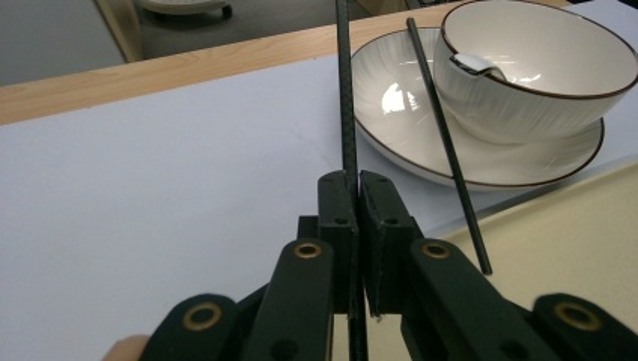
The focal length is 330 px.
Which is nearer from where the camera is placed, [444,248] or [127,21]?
[444,248]

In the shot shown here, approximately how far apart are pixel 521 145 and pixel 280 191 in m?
0.17

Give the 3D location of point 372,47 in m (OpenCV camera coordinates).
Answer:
(0.045, -0.113, 0.275)

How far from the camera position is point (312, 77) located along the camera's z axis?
29.7 cm

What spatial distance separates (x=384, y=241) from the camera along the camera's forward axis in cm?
7.4

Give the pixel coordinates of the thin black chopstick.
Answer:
[346, 91]

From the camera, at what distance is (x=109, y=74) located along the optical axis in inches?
12.98

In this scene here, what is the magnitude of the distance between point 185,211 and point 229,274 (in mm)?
54

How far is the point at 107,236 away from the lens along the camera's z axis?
19.3 cm

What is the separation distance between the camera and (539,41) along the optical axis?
9.31 inches

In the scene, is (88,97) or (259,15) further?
(259,15)

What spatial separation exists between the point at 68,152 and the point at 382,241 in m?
0.26

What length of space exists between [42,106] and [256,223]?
0.25m

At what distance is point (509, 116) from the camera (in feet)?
0.60

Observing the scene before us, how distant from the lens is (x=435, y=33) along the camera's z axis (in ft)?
0.96

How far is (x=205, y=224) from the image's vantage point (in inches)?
7.85

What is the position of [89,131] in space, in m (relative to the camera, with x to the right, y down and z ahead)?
(-0.177, -0.038, 0.250)

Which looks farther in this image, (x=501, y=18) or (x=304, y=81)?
(x=304, y=81)
